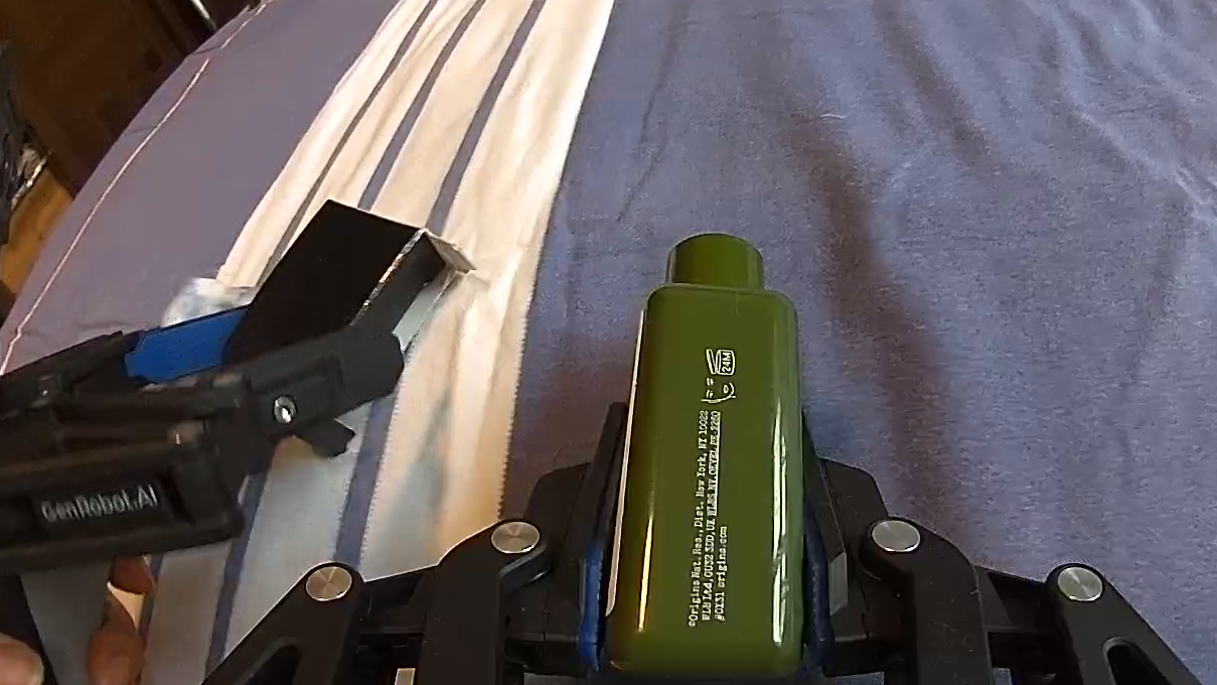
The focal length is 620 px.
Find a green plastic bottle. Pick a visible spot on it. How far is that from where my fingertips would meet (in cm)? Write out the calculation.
Where the fingertips would meet: at (701, 443), depth: about 12.9 cm
Green plastic bottle: at (712, 445), depth: about 8.3 cm
Forward = object depth - fingertip depth = 8.3 - 12.9 = -4.6 cm
Right of the fingertips: about 0.1 cm
Down from the fingertips: about -1.3 cm
Straight-line distance = sqrt(forward^2 + right^2 + down^2) = sqrt((-4.6)^2 + 0.1^2 + (-1.3)^2) = 4.8 cm
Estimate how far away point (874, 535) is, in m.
0.073
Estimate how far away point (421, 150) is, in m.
0.242
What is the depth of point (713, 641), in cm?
6.5
